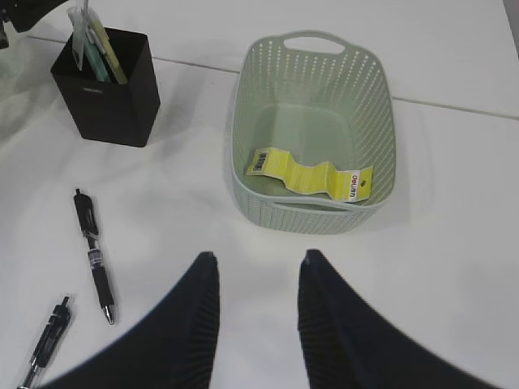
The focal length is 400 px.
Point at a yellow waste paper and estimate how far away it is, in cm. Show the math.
Location: (349, 185)
Endpoints: (252, 163), (370, 187)
Size in the image = sqrt((370 - 252)^2 + (187 - 163)^2) = 120 px
True size ≈ 13.0 cm
Distance = focal length * true size / size in the image = 400 * 13.0 / 120 = 43.3 cm
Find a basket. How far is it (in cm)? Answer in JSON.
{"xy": [318, 105], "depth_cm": 50.6}
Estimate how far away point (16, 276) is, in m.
0.37
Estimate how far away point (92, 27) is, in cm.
40.2
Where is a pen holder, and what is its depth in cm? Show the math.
Location: (112, 113)
Endpoints: (64, 99), (155, 81)
Size in the image = sqrt((155 - 64)^2 + (99 - 81)^2) = 93 px
True size ≈ 9.6 cm
Distance = focal length * true size / size in the image = 400 * 9.6 / 93 = 41.3 cm
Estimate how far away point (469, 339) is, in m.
0.37
